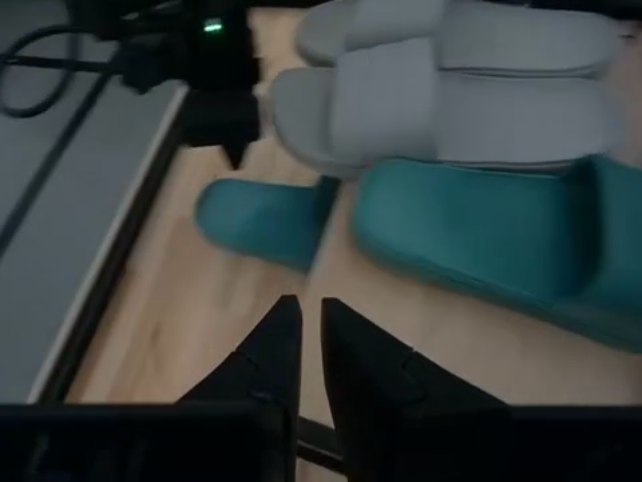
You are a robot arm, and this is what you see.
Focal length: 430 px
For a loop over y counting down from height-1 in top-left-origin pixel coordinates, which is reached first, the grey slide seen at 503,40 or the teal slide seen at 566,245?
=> the teal slide
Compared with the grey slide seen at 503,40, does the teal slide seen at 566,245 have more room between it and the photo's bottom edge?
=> no
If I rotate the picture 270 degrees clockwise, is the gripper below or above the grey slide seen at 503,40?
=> below
